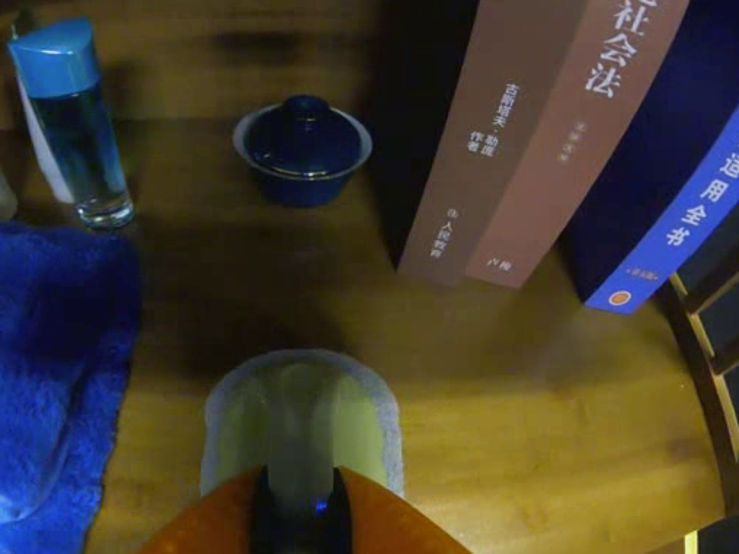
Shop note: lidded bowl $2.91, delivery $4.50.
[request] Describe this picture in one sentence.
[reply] A robot gripper with orange fingers is over a wooden surface holding a bottle, a small lidded bowl, a fluffy cloth, several upright books and a yellowish-green item with a grey edge.
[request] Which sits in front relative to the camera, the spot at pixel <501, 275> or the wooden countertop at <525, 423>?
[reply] The wooden countertop at <525, 423>
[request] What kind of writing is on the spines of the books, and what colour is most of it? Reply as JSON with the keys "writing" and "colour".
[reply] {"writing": "Chinese characters", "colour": "white"}
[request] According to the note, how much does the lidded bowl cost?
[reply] $2.91
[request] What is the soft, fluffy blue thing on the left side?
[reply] A towel or cloth
